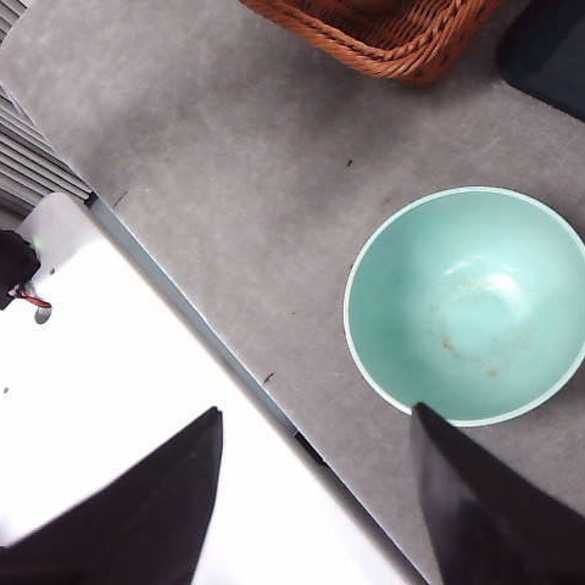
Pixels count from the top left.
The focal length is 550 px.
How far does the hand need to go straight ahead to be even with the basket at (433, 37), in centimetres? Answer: 23.5 centimetres.
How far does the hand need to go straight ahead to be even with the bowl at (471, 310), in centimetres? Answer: 18.6 centimetres.
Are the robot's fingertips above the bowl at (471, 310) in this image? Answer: No.
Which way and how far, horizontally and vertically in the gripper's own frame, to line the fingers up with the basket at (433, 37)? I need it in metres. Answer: Right: 0.066 metres, up: 0.093 metres.
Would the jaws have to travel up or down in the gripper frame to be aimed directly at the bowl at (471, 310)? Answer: Down.
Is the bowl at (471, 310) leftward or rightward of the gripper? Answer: Right.
